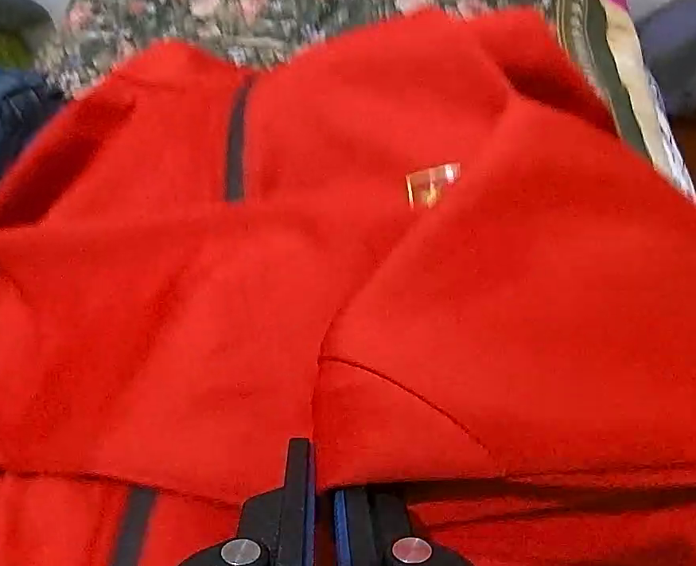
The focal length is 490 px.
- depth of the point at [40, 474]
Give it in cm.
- 15.0 cm, roughly.
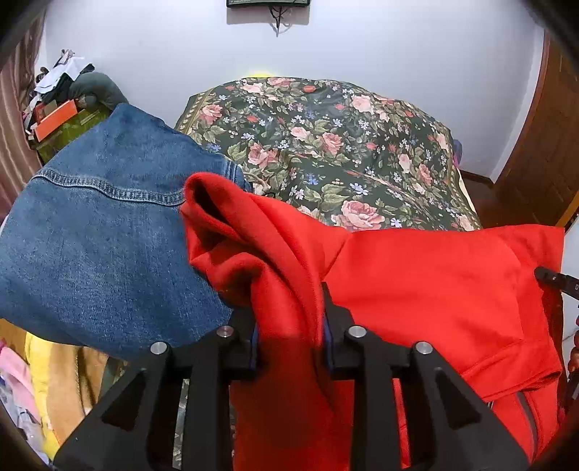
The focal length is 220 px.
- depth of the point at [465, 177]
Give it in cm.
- 145.2 cm, roughly.
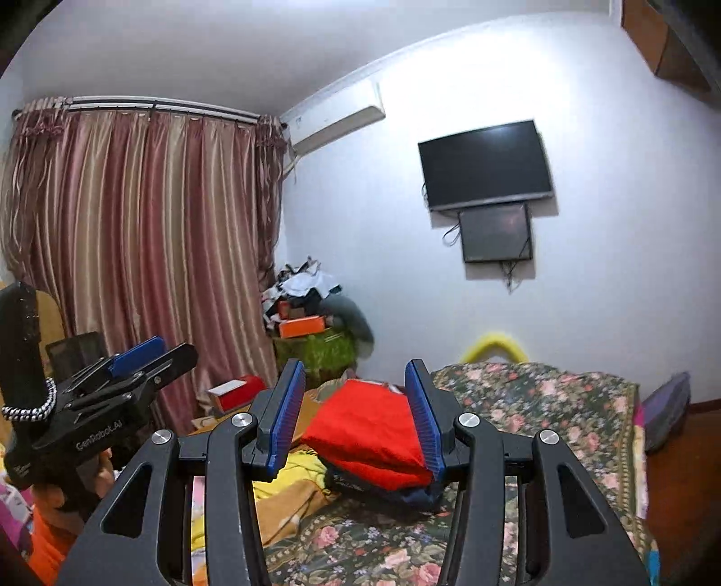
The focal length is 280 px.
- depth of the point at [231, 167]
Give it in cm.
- 185.3 cm, roughly.
